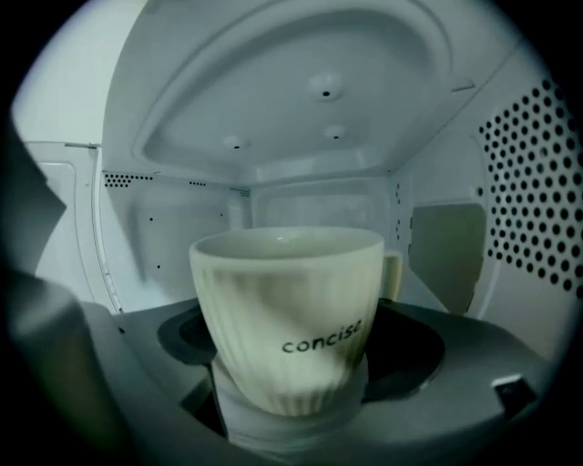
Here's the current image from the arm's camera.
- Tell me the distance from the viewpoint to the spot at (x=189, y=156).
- 0.45 m
